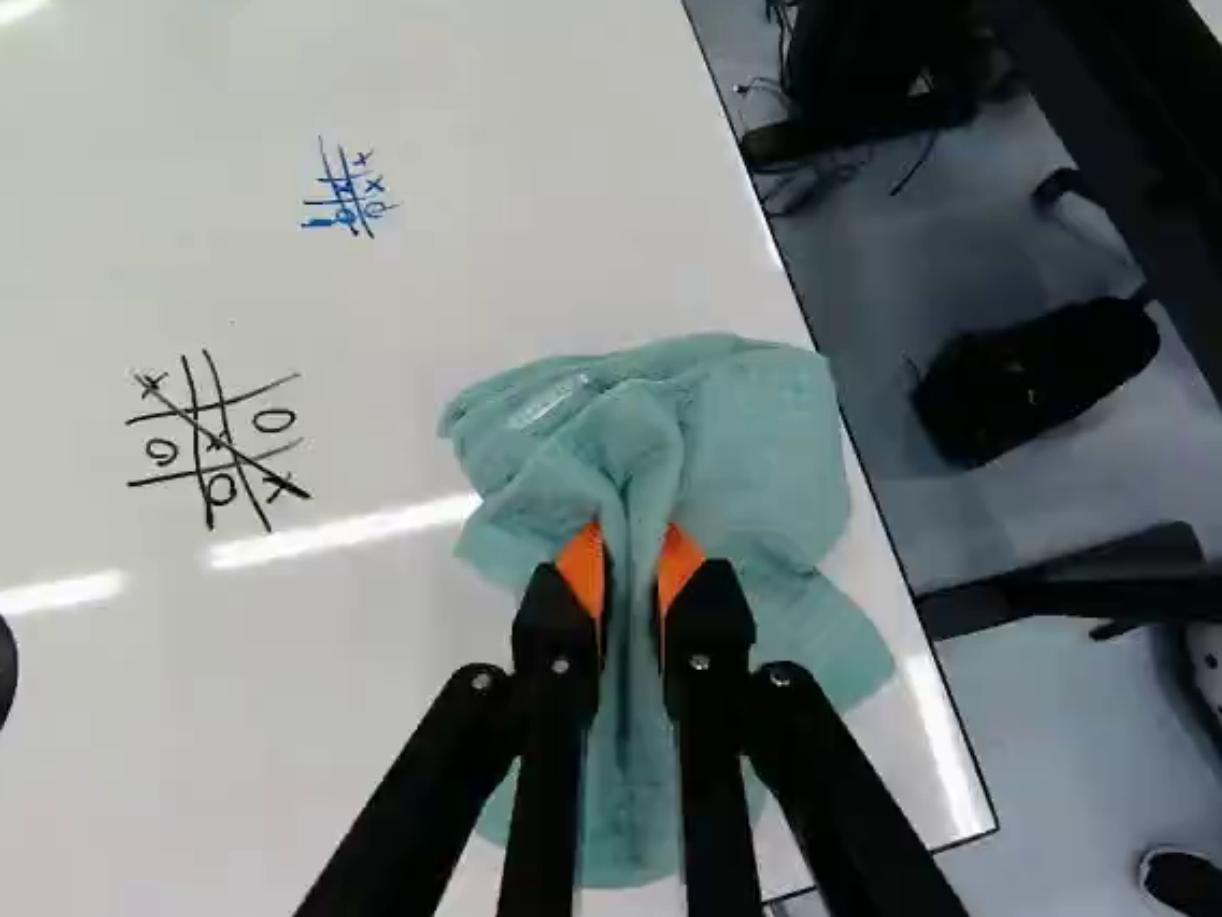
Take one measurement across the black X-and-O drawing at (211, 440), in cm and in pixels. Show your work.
Real span: about 9.1 cm
Edges: (147, 440), (302, 440)
Apparent span = 302 - 147 = 155 px
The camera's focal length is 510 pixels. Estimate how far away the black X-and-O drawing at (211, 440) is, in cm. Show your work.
Distance from the camera = focal length * real span / apparent span = 510 * 9.1 / 155 = 29.9 cm
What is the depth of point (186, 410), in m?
0.293
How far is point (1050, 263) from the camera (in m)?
1.196
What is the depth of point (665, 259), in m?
0.312
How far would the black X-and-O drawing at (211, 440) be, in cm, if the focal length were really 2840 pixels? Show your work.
Distance from the camera = focal length * real span / apparent span = 2840 * 9.1 / 155 = 166.7 cm
